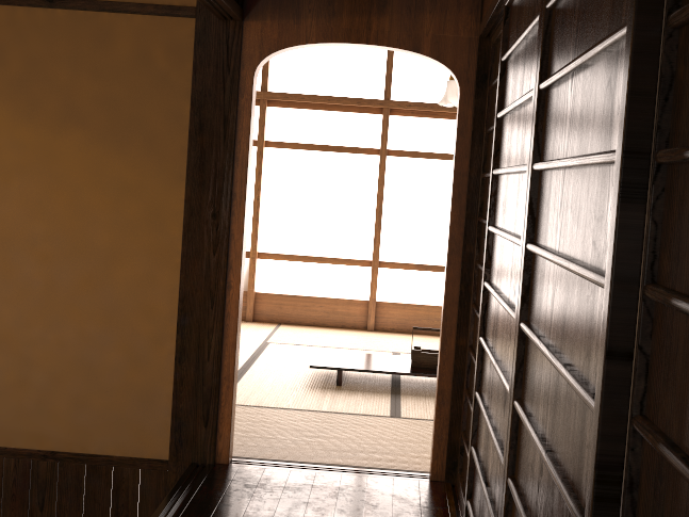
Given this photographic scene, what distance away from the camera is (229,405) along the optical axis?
171 inches

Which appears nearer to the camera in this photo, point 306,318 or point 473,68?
point 473,68

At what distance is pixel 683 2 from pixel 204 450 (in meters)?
3.46

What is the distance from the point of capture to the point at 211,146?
4238 millimetres

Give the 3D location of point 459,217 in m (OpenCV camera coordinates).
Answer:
(0.51, -0.18, 4.21)

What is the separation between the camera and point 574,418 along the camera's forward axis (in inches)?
64.9

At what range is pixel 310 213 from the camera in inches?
495

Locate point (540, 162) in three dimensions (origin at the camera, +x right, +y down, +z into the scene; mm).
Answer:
(449, -220, 2147)

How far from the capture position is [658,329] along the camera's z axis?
1.32 metres

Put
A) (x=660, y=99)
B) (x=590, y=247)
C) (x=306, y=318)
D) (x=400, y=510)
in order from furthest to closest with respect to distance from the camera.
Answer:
(x=306, y=318) > (x=400, y=510) > (x=590, y=247) > (x=660, y=99)

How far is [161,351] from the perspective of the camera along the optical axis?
14.2 ft

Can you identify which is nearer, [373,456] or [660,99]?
[660,99]

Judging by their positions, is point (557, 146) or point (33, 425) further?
point (33, 425)

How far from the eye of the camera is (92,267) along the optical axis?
4.32 m

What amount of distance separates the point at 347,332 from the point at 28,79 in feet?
15.0

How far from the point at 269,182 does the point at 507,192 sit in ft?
32.2

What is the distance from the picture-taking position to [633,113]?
134 cm

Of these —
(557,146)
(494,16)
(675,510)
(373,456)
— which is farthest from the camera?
(373,456)

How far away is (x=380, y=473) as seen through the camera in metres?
4.36

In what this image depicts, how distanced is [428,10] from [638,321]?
3027mm

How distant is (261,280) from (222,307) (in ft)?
27.3

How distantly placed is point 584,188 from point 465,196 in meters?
2.50

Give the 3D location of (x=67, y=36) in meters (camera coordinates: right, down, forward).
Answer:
(-1.24, -0.99, 4.24)
